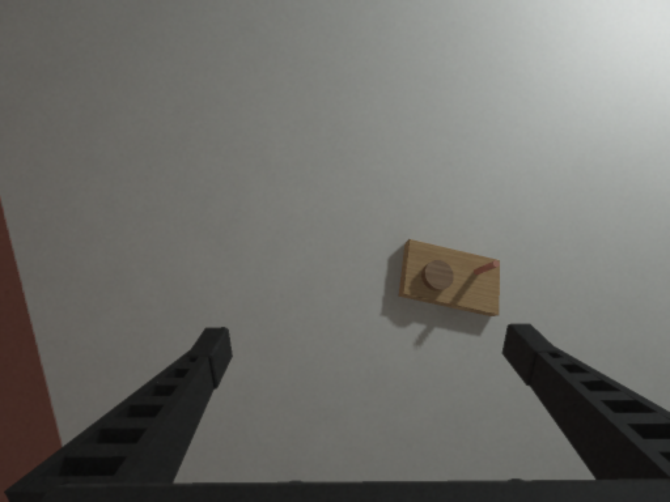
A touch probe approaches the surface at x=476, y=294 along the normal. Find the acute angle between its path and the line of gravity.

0 degrees

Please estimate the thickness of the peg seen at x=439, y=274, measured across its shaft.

2.3 centimetres

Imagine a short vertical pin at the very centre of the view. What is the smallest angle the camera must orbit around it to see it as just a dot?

20 degrees

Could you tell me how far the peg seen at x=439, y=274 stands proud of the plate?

0.7 centimetres

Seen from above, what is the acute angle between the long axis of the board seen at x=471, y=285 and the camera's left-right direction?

11 degrees

